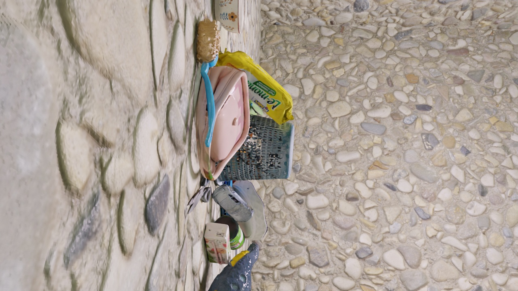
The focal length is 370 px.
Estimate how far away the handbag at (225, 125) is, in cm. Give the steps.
Edges: (217, 66), (217, 178)
Actual size across the line of sight: about 23.5 cm
Size in the image = 178 - 66 = 112 px
Distance from the camera = focal length * actual size / size in the image = 370 * 23.5 / 112 = 77.6 cm
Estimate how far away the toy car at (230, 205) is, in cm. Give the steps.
Edges: (216, 187), (249, 219)
Actual size across the line of sight: about 11.5 cm
Size in the image = sqrt((249 - 216)^2 + (219 - 187)^2) = 46 px
Distance from the camera = focal length * actual size / size in the image = 370 * 11.5 / 46 = 92.5 cm
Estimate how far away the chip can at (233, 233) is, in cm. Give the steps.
Edges: (221, 215), (240, 247)
Actual size across the line of sight: about 10.6 cm
Size in the image = sqrt((240 - 221)^2 + (247 - 215)^2) = 37 px
Distance from the camera = focal length * actual size / size in the image = 370 * 10.6 / 37 = 106.0 cm
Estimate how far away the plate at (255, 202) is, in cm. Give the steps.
Edges: (245, 180), (255, 240)
Actual size across the line of sight: about 19.6 cm
Size in the image = sqrt((255 - 245)^2 + (240 - 180)^2) = 61 px
Distance from the camera = focal length * actual size / size in the image = 370 * 19.6 / 61 = 118.9 cm
